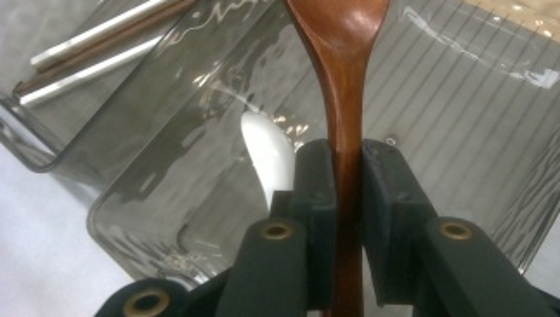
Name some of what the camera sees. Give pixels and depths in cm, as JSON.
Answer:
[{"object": "brown wooden spoon", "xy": [340, 40], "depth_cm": 8.0}, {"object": "white spoon", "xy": [269, 151], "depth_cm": 21.0}]

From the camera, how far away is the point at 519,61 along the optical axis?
0.224 metres

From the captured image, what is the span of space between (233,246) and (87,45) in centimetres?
19.5

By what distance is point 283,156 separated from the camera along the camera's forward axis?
0.211 m

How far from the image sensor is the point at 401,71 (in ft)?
0.785

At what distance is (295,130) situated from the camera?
242 millimetres

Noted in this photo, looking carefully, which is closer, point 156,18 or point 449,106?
point 449,106

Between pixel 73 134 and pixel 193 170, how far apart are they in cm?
12.1

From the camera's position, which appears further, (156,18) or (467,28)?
(156,18)

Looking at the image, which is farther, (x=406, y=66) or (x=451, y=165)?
(x=406, y=66)

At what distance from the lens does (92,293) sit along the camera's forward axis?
0.241m

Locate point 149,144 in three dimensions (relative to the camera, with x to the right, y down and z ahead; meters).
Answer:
(-0.059, -0.006, 0.177)

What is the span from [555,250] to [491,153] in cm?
6.1

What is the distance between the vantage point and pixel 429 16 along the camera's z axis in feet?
0.812

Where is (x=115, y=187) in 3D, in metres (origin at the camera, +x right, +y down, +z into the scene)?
(-0.072, 0.013, 0.173)

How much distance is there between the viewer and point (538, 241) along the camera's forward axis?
0.126 metres

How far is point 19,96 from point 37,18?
0.193 feet

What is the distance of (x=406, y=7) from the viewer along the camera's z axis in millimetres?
253
